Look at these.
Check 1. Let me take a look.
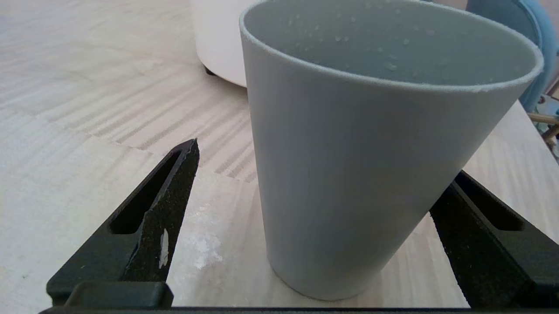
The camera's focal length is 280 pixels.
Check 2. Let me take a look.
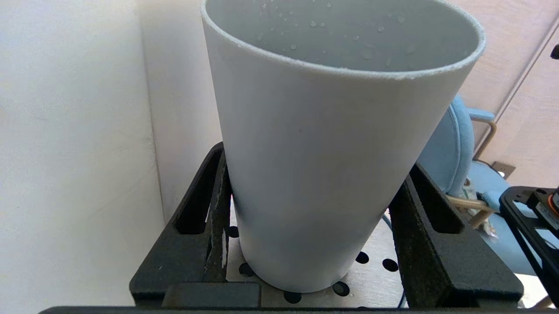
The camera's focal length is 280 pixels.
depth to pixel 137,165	0.109 m
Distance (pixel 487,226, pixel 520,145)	0.592 m
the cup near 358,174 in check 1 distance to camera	0.079 m
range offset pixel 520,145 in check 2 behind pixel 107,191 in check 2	0.995 m
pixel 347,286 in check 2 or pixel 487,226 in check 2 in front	pixel 347,286 in check 2
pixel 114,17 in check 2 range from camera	0.083 m
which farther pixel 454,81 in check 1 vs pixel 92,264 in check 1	pixel 454,81 in check 1
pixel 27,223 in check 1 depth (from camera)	0.174 m
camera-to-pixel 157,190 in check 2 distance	0.121 m
